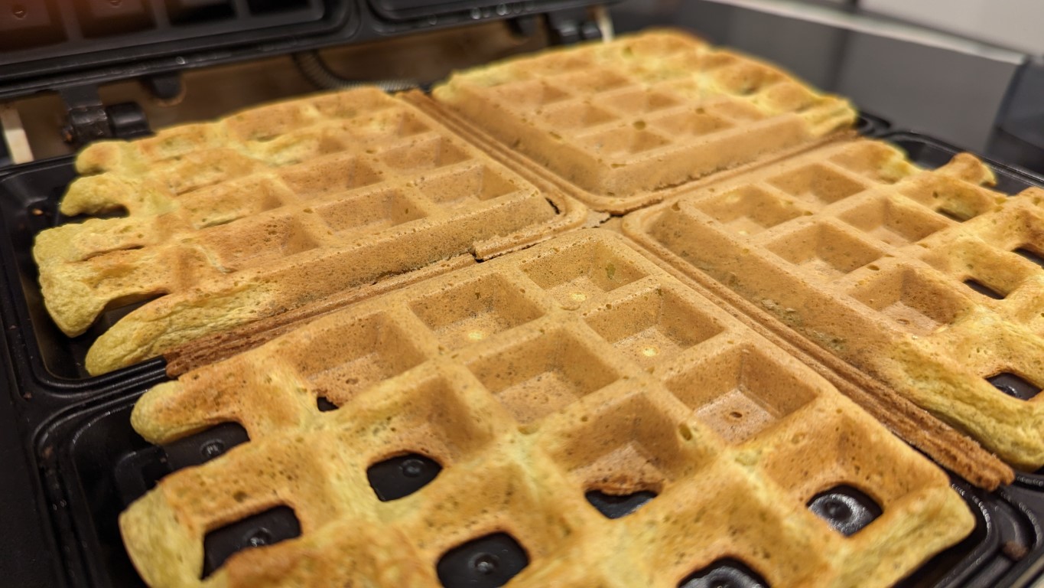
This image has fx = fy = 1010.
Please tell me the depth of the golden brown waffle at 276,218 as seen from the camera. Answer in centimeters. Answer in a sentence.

The distance from the camera to the golden brown waffle at 276,218 is 21 cm.

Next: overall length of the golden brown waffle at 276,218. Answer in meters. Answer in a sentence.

The object referred to as the golden brown waffle at 276,218 is roughly 0.11 m long.

